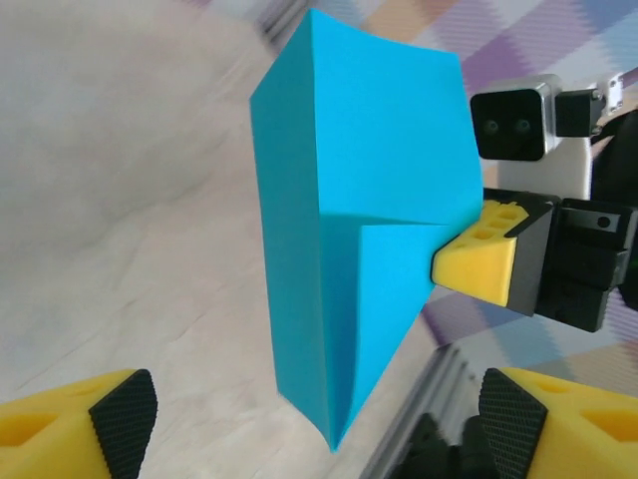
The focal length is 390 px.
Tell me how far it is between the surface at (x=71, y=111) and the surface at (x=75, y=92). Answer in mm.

roughly 27 millimetres

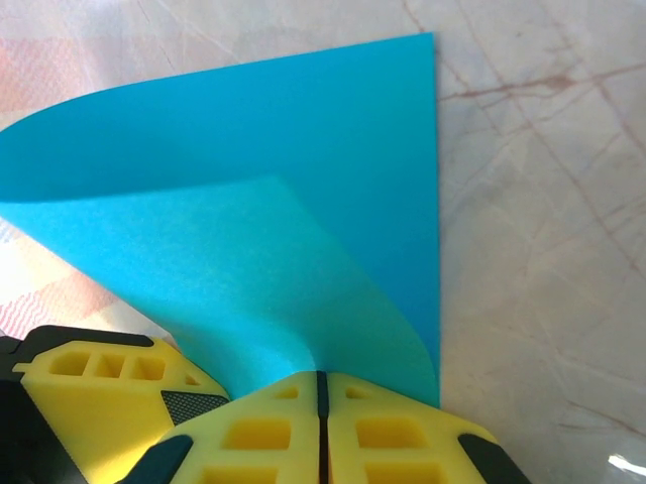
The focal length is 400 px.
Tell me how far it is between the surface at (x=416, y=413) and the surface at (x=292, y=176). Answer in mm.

roughly 46 millimetres

